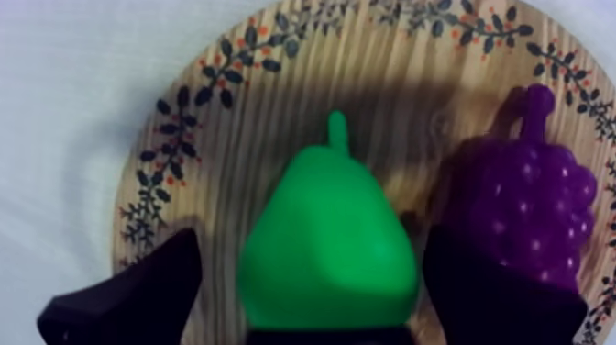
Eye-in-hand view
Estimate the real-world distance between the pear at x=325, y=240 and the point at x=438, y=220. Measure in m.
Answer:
Approx. 0.078 meters
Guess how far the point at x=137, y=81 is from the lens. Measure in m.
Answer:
Approx. 0.159 meters
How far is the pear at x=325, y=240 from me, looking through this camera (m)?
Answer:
Approx. 0.110 meters
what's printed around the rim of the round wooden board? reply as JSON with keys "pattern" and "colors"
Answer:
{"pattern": "leaves and berries", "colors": ["dark blue", "red"]}
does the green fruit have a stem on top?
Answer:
yes, it does
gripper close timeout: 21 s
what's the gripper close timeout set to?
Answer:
21 s
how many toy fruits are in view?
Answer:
two
